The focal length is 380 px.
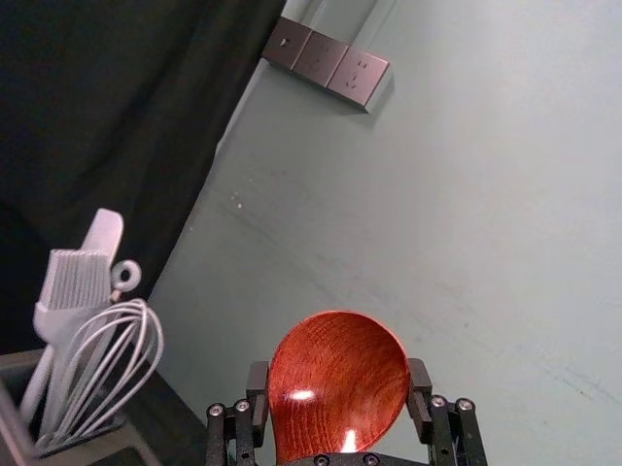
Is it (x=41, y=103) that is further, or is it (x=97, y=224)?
(x=41, y=103)

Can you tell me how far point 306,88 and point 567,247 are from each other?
544 mm

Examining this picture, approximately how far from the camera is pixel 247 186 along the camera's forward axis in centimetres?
82.4

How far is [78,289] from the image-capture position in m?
0.206

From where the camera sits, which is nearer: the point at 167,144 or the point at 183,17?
the point at 183,17

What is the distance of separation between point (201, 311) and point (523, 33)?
2.643ft

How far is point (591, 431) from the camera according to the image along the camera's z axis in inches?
21.55

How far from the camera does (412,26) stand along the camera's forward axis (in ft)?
2.253

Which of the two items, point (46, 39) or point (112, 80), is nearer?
point (46, 39)

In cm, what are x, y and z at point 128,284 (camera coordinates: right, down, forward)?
(-11.0, 3.1, 23.1)

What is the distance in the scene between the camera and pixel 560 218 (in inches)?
22.75

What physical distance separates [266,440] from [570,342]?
0.575 meters

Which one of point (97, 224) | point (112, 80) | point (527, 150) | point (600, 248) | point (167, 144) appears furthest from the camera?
point (167, 144)

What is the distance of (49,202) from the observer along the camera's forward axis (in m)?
0.729

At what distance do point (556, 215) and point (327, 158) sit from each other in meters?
0.400

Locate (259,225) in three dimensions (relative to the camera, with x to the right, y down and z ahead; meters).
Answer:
(-0.105, -0.017, 0.805)

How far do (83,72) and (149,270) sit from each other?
16.70 inches

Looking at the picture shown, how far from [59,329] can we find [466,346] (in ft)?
1.936

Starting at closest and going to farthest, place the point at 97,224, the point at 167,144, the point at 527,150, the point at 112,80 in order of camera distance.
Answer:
the point at 97,224, the point at 527,150, the point at 112,80, the point at 167,144

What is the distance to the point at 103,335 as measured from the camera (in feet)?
0.714

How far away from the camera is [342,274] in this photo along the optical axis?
2.368ft

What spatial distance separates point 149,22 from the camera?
67.4 centimetres

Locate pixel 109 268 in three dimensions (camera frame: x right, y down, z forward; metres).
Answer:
(-0.116, 0.020, 0.220)
